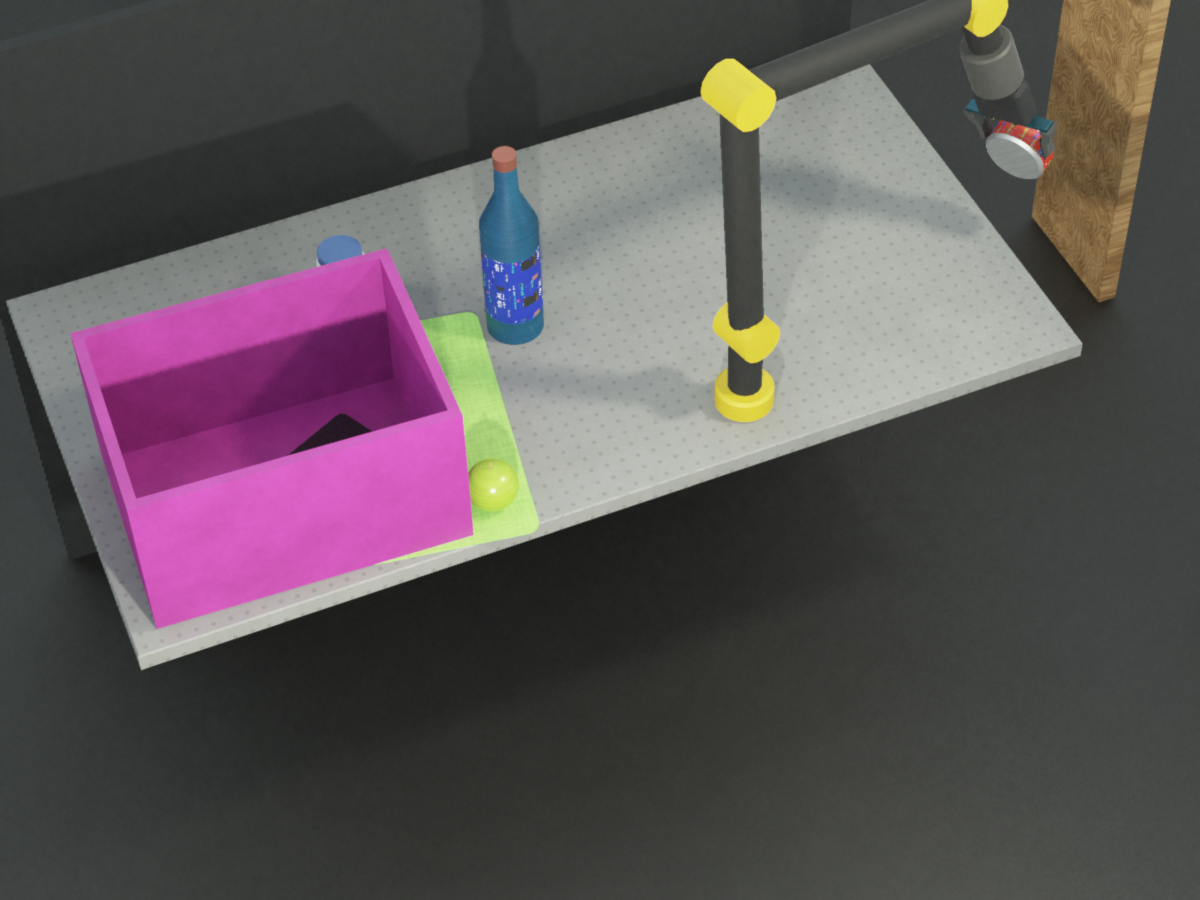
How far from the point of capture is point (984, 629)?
3.754 m

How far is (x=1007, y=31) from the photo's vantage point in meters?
3.130

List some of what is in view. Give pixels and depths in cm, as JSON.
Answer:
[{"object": "can", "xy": [1017, 150], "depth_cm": 325.8}]

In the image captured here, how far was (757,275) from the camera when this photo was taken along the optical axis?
3.044 m

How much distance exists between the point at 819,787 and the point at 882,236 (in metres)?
0.785

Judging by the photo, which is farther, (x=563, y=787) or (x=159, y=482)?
(x=563, y=787)

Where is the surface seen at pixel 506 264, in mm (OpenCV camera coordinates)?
(-119, -236, 3208)

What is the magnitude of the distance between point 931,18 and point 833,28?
730mm

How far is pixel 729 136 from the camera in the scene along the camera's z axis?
9.392 ft

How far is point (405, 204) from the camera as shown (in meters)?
3.502

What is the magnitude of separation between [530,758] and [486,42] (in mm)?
1016

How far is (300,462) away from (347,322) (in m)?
0.328

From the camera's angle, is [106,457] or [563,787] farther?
[563,787]

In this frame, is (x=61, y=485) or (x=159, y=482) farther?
(x=61, y=485)

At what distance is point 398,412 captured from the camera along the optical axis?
3236 millimetres

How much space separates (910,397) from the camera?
3243mm

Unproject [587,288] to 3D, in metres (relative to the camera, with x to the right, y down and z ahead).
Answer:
(-0.017, -0.217, 3.386)

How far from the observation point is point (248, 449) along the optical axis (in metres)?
3.200
